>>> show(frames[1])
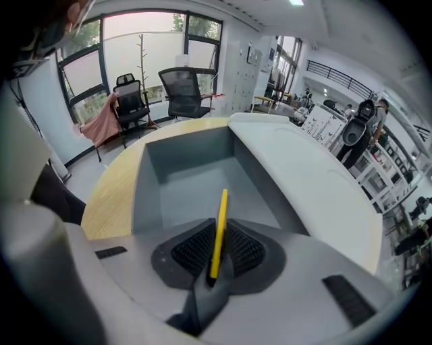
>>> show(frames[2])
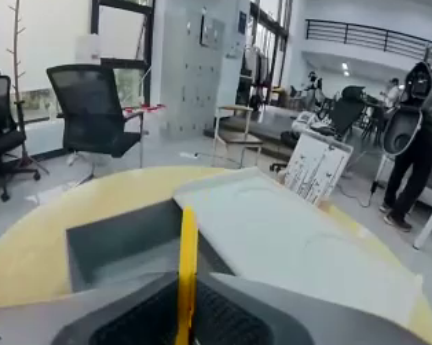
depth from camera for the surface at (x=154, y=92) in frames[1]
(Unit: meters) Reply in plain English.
From where the picture was taken, the surface at (x=154, y=92) in frames[1] is about 1.81 m away.
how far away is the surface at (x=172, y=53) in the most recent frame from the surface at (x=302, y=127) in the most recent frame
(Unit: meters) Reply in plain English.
The distance from the surface at (x=302, y=127) in the most recent frame to the surface at (x=172, y=53) in the most recent frame is 2.03 m.
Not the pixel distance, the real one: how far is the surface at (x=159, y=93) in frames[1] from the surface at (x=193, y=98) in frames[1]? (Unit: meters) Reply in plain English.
The distance separating the surface at (x=159, y=93) in frames[1] and the surface at (x=193, y=98) in frames[1] is roughly 1.70 m.
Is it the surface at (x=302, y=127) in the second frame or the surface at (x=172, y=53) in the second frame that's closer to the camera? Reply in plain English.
Out of the surface at (x=302, y=127) in the second frame and the surface at (x=172, y=53) in the second frame, closest to the camera is the surface at (x=302, y=127) in the second frame.
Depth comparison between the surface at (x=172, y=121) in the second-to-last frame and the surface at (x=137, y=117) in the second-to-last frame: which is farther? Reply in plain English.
Comparing the surface at (x=137, y=117) in the second-to-last frame and the surface at (x=172, y=121) in the second-to-last frame, the more distant object is the surface at (x=172, y=121) in the second-to-last frame.
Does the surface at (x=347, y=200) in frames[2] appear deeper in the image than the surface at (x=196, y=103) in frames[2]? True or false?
False
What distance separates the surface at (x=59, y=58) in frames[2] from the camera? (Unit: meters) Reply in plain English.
Along the camera's viewing axis, the surface at (x=59, y=58) in frames[2] is 1.93 m out.
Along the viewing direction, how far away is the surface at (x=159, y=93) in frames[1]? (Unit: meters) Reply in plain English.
The surface at (x=159, y=93) in frames[1] appears at a camera distance of 1.90 m.
